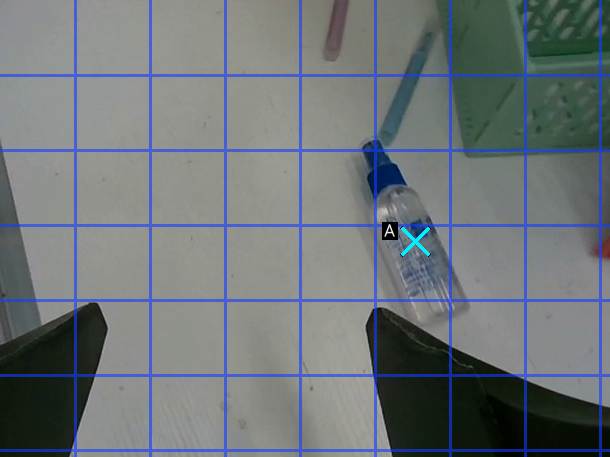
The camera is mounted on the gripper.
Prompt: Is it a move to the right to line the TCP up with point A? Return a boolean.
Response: True

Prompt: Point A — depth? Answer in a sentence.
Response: The distance between the camera and point A comes out to 11.5 inches.

